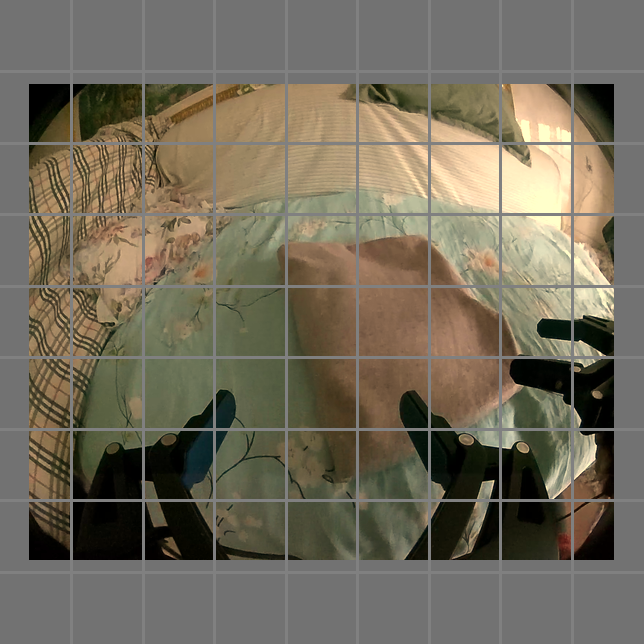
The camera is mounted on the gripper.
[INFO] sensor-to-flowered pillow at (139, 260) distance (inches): 14.0
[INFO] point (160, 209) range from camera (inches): 16.7
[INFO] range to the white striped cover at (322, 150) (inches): 16.7
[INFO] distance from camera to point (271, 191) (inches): 20.1
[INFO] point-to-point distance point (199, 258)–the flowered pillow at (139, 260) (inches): 5.7
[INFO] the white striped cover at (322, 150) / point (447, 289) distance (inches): 18.0
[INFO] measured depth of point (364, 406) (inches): 6.6
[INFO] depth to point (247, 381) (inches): 9.2
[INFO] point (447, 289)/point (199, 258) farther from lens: point (199, 258)
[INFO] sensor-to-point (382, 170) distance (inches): 17.9
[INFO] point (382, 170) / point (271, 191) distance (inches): 11.7
